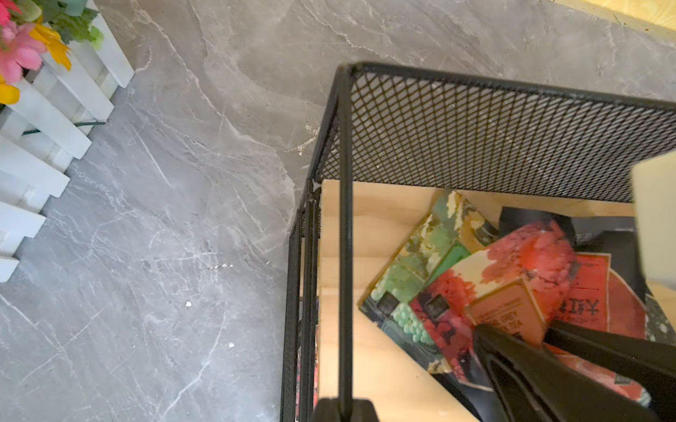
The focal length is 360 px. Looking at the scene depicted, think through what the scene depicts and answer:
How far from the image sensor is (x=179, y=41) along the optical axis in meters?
0.363

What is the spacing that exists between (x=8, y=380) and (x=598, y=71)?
692mm

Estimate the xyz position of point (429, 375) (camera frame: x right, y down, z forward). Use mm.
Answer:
(43, 73, 169)

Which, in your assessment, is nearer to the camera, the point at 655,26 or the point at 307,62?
the point at 307,62

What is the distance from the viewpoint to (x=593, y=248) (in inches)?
7.52

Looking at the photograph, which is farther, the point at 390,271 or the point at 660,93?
the point at 660,93

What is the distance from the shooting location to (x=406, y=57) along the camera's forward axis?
415mm

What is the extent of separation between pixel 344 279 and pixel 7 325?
0.335 m

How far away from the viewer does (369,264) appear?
0.177m

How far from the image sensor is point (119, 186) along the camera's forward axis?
324mm

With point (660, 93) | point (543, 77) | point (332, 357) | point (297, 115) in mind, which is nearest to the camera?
point (332, 357)

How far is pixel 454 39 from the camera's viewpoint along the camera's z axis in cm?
43.5

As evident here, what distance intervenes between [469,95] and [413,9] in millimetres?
363

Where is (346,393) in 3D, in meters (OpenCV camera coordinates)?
(0.002, 0.041, 0.087)

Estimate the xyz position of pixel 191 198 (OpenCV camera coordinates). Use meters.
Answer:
(-0.135, -0.011, 0.334)

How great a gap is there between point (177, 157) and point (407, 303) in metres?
0.264

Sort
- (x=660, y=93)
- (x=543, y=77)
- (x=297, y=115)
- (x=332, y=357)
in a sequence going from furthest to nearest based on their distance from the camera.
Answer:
(x=660, y=93) > (x=543, y=77) > (x=297, y=115) > (x=332, y=357)

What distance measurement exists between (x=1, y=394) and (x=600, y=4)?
787 mm

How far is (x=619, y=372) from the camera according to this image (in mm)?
129

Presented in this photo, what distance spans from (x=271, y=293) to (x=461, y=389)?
0.200 m

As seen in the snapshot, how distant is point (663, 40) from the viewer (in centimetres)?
51.7

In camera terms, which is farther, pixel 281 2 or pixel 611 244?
pixel 281 2

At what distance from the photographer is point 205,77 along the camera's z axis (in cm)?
36.0
